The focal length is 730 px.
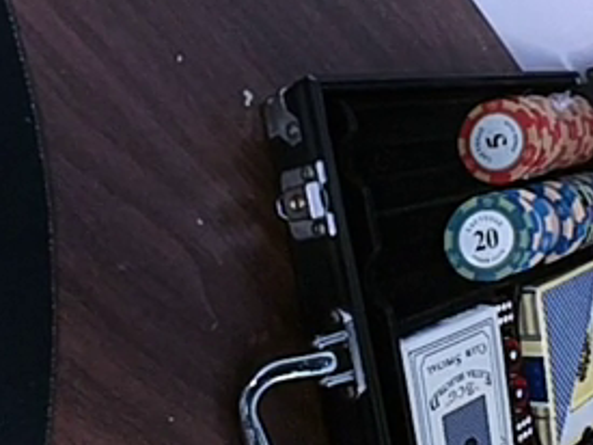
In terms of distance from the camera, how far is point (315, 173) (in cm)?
25.9

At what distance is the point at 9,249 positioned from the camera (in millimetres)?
213

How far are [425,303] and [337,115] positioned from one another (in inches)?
3.67

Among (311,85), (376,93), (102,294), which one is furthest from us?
(376,93)

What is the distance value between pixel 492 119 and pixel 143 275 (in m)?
0.18

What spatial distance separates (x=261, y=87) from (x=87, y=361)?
0.13 m

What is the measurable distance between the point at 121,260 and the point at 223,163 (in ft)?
0.18

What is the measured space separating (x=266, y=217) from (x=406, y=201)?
71mm

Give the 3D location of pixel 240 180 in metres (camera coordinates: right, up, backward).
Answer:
(-0.021, 0.016, -0.275)

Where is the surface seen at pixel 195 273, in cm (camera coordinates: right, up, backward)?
(-3.6, -1.8, -25.8)

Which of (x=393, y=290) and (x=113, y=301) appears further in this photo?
(x=393, y=290)

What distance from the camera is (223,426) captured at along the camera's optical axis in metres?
0.26

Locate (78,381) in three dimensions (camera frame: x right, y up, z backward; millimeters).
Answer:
(-69, -52, -225)

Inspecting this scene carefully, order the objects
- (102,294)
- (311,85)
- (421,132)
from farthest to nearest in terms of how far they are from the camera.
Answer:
(421,132) > (311,85) > (102,294)

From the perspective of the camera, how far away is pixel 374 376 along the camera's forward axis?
10.18 inches

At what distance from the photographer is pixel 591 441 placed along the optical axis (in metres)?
0.37

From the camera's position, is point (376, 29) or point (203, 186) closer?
point (203, 186)

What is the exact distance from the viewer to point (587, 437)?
0.36m

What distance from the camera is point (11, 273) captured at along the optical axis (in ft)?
0.70

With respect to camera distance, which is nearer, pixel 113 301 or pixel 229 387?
pixel 113 301

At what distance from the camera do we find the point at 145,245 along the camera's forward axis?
0.25 meters

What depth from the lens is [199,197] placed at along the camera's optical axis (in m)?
0.26
